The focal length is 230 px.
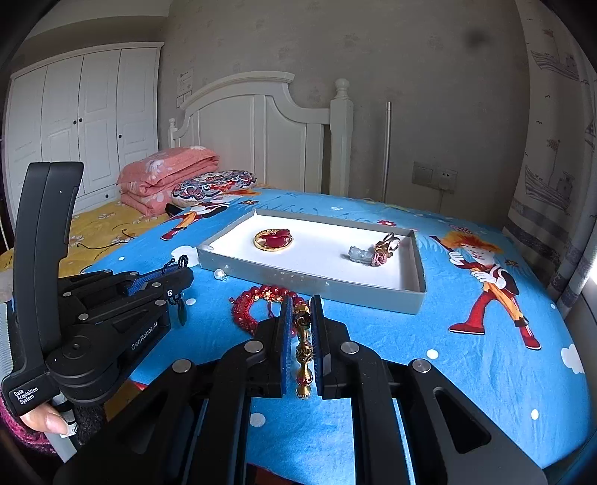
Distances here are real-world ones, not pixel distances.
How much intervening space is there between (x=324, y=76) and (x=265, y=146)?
467 mm

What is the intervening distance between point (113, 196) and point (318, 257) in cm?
227.8

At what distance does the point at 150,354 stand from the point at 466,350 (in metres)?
0.324

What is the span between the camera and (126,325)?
92mm

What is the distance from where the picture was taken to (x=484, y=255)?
34.7 centimetres

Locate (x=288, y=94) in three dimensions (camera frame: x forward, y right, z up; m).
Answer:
(0.916, -0.058, 0.721)

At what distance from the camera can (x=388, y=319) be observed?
0.229 m

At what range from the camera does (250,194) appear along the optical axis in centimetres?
62.5

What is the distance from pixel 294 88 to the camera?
3.014 feet

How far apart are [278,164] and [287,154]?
7.9cm

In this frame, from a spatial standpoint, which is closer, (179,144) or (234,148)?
(234,148)

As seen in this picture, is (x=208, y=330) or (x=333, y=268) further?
(x=333, y=268)

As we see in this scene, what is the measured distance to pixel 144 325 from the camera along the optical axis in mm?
93

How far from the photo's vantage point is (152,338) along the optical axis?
0.097 meters

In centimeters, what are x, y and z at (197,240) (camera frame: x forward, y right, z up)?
(39.7, -18.9, 1.2)

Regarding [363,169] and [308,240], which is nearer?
[308,240]

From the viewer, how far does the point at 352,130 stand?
33.78 inches
